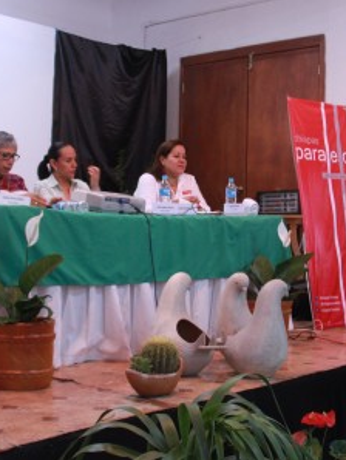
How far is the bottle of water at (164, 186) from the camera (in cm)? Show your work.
Opposite edges: (164, 174), (164, 201)
Actual span ≈ 17.4 cm
Apparent span = 201 − 174 = 27 px
Focal length ≈ 730 px
Depth = focal length × actual span ÷ apparent span = 730 × 17.4 ÷ 27 = 470.4 cm
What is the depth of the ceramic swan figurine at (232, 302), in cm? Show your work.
Opposite edges: (236, 272), (234, 334)
Actual span ≈ 26.4 cm
Apparent span = √((236 − 234)² + (334 − 272)²) = 62 px
Depth = focal length × actual span ÷ apparent span = 730 × 26.4 ÷ 62 = 310.8 cm
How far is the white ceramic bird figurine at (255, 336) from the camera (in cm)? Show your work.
Opposite edges: (269, 280), (269, 378)
Actual span ≈ 39.2 cm
Apparent span = 378 − 280 = 98 px
Depth = focal length × actual span ÷ apparent span = 730 × 39.2 ÷ 98 = 292.0 cm
